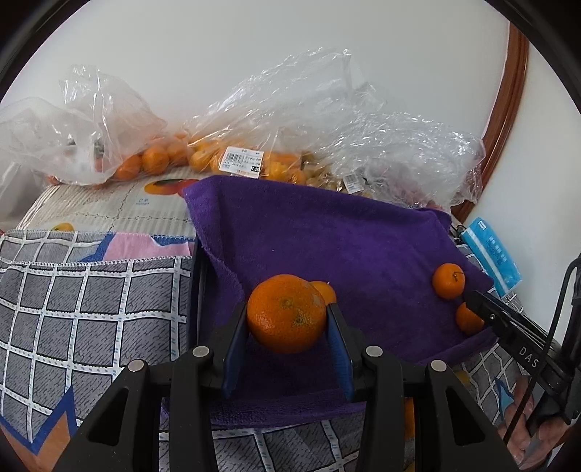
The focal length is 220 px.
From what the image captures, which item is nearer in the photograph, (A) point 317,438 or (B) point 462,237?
(A) point 317,438

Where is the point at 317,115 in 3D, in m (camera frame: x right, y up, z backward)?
(0.046, 0.199, -0.279)

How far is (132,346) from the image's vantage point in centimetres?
10.3

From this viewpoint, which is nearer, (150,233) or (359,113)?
(150,233)

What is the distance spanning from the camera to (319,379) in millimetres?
124

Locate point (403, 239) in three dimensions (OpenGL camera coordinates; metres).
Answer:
(0.159, 0.017, -0.272)

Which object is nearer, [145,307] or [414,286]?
[145,307]

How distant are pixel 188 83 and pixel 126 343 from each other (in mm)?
354

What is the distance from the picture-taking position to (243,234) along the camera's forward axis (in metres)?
0.199

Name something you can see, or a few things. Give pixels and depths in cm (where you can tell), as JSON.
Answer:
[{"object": "printed mat", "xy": [119, 207], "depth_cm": 18.7}, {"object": "stem", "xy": [455, 275], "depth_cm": 19.2}, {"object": "large orange", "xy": [287, 314], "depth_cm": 9.8}, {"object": "grey checked cloth", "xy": [90, 291]}, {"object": "purple towel", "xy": [345, 247], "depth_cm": 22.9}, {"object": "smaller orange fruit", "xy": [324, 291]}]

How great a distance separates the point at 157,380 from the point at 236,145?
0.277 m

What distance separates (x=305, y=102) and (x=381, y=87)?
18.0 cm

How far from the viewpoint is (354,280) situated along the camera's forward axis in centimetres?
19.7

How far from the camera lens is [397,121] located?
0.245 m

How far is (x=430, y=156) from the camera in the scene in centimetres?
25.2

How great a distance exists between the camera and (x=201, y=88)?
0.260 m

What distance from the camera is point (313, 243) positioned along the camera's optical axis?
220mm

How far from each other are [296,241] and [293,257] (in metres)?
0.022
